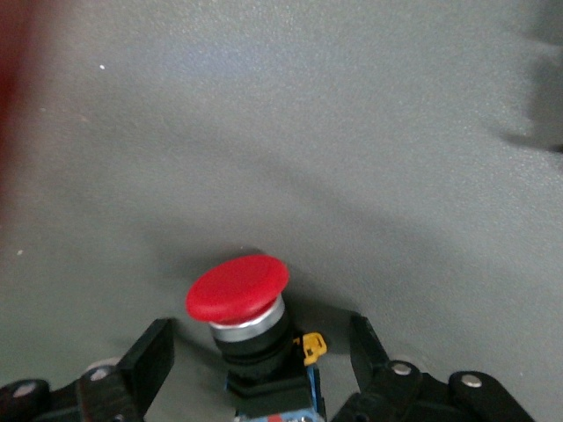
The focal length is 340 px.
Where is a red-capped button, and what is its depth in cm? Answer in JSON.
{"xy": [235, 292], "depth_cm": 11.8}
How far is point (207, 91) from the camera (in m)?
0.13
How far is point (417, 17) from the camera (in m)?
0.12
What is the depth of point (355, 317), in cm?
14.7
